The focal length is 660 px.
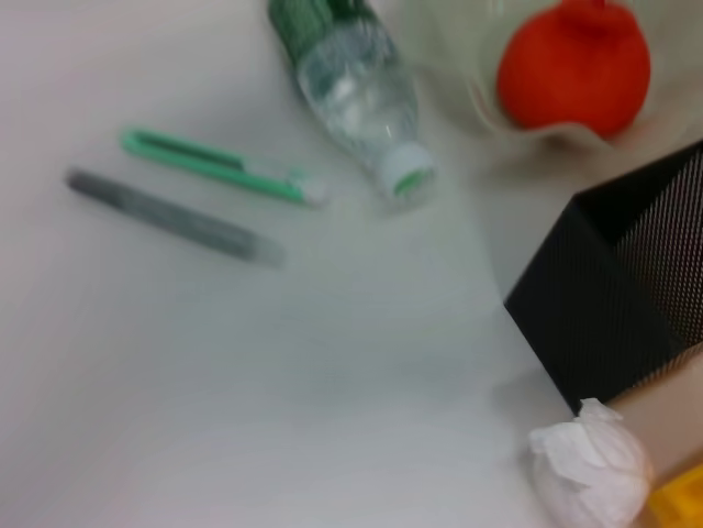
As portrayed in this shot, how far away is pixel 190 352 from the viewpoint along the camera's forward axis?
34.0 cm

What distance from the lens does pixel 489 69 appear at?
43.6 centimetres

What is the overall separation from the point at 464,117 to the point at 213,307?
19.7 cm

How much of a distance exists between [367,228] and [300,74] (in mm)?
101

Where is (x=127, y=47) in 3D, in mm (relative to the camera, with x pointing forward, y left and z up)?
(442, 152, 143)

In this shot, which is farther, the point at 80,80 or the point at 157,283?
the point at 80,80

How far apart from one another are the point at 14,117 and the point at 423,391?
0.30m

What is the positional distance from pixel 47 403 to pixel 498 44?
1.132ft

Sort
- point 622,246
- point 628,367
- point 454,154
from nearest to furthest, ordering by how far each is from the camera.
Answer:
point 628,367 < point 622,246 < point 454,154

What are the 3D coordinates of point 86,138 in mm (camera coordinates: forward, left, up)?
(404, 164, 77)

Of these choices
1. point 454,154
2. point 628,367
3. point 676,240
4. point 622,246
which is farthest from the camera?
point 454,154

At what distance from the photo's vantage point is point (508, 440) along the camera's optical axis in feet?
1.07

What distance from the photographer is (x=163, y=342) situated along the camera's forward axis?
34.2cm

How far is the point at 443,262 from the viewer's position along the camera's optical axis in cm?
37.1

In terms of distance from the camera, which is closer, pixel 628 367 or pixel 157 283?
pixel 628 367

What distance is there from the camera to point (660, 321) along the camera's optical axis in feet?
0.79

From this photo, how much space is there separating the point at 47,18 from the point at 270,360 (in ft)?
0.96

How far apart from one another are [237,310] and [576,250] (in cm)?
17.5

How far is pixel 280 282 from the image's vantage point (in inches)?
14.20

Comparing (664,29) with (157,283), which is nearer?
(157,283)

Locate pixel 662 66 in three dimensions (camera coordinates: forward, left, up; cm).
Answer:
(43.6, -19.7, 12.9)

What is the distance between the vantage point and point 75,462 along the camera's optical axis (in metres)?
0.31

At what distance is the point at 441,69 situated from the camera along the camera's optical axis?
0.44 metres
